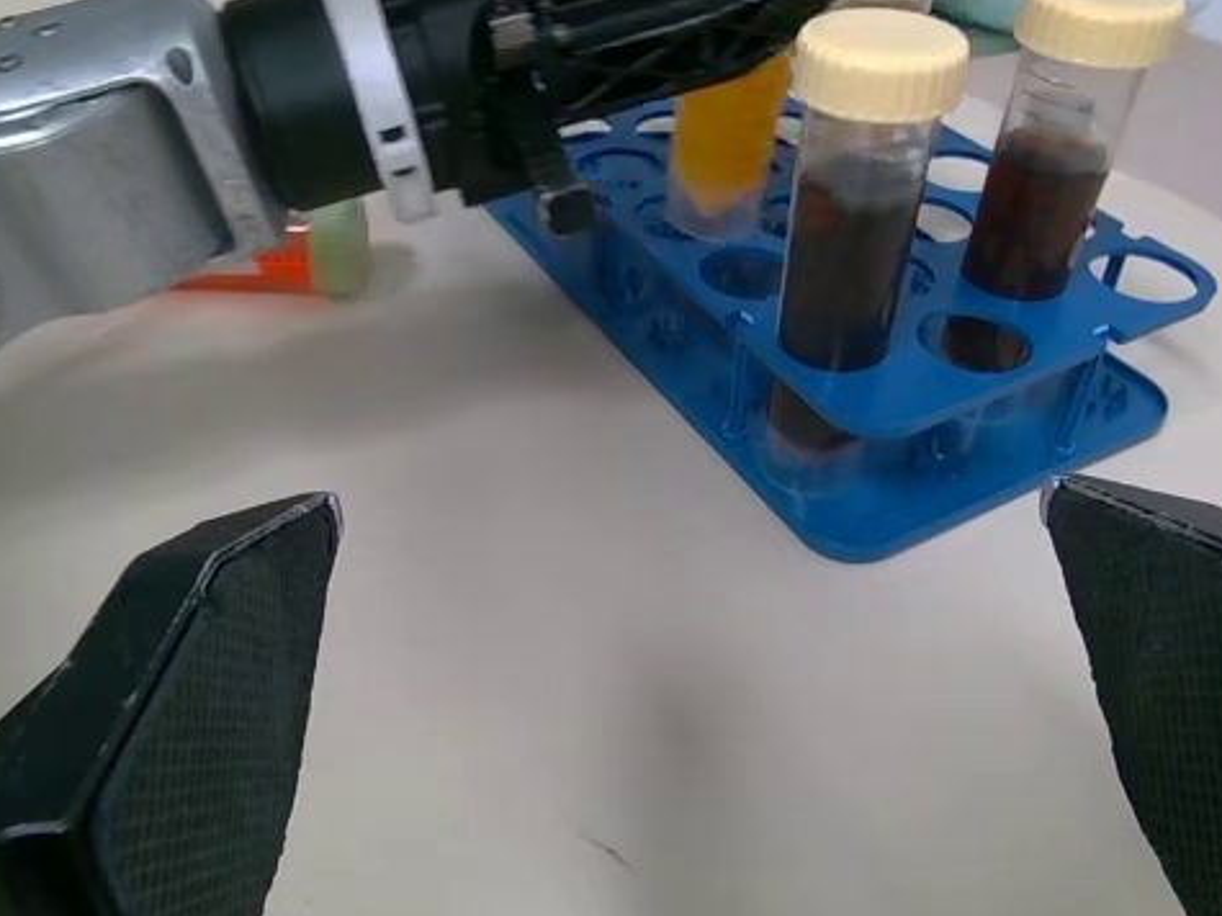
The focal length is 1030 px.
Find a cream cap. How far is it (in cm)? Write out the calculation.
Position in the image: (1092, 16)
Opposite edges: (1025, 5), (1183, 31)
Span in pixels = √((1183 - 1025)² + (31 - 5)²) = 160 px
Physical span ≈ 3.5 cm
Distance = focal length · physical span / span in pixels = 1030 · 3.5 / 160 = 22.5 cm
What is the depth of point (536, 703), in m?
0.212
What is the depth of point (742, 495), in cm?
26.7
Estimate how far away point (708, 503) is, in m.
0.264
